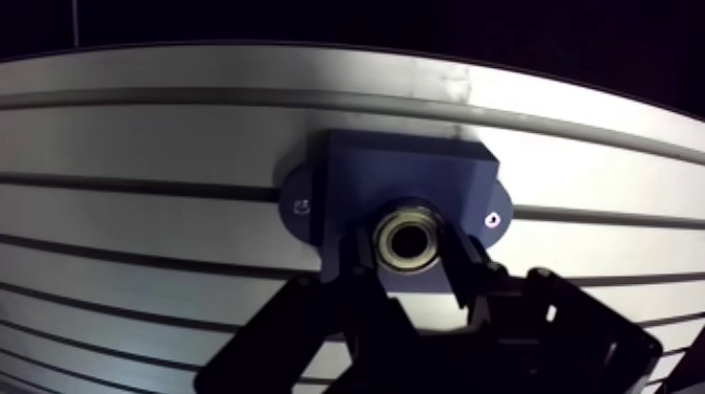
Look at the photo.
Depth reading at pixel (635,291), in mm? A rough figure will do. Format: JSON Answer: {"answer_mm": 238}
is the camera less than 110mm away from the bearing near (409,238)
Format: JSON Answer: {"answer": false}
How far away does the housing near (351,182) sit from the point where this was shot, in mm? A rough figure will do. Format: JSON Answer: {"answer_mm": 171}
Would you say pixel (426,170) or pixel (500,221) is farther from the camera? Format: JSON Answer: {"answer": "pixel (500,221)"}
